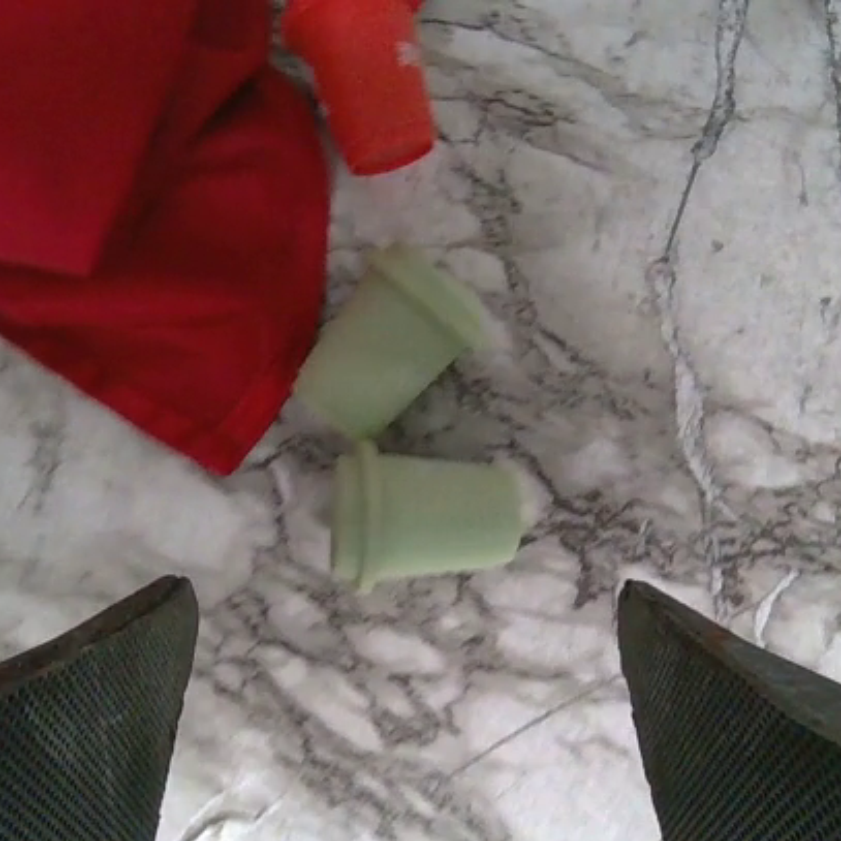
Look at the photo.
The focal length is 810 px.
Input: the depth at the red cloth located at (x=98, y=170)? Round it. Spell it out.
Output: Sixteen centimetres.
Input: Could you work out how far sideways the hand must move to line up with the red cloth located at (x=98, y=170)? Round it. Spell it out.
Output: Left by six centimetres.
